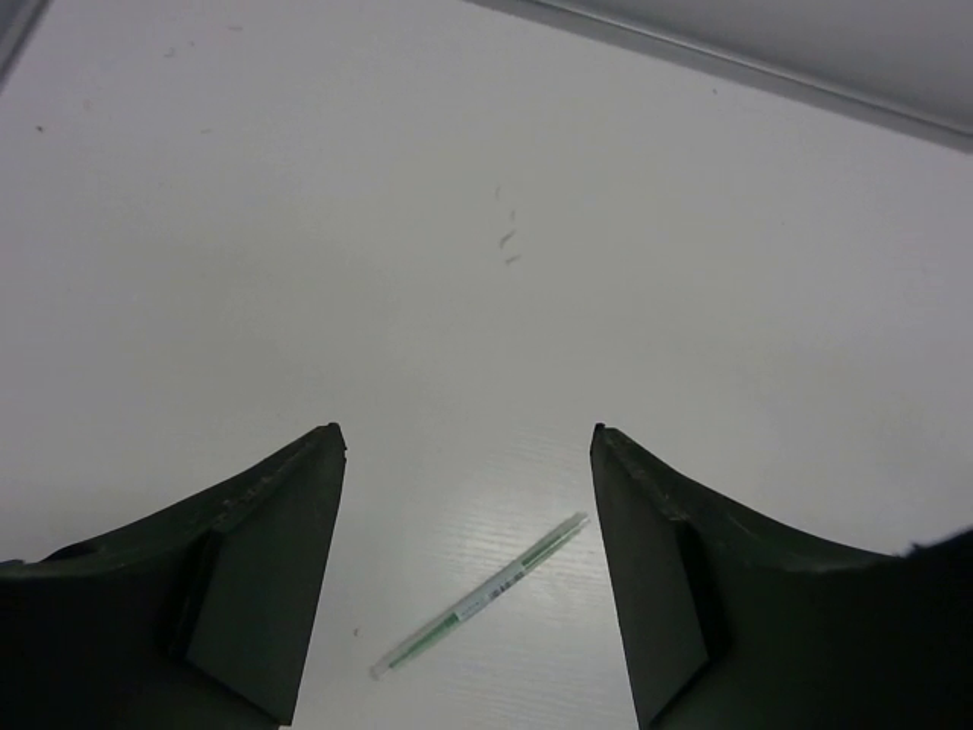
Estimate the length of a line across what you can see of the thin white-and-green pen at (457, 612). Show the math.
Real size: about 15.4 cm
Endpoints: (373, 676), (588, 516)
Size in the image = sqrt((588 - 373)^2 + (676 - 516)^2) = 268 px
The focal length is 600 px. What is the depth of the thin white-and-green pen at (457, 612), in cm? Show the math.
Distance from the camera = focal length * real size / size in the image = 600 * 15.4 / 268 = 34.5 cm
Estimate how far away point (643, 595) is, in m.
0.103
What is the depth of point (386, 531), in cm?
34.9
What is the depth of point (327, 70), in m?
0.445
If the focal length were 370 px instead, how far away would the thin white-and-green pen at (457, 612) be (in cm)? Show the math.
Distance from the camera = focal length * real size / size in the image = 370 * 15.4 / 268 = 21.3 cm
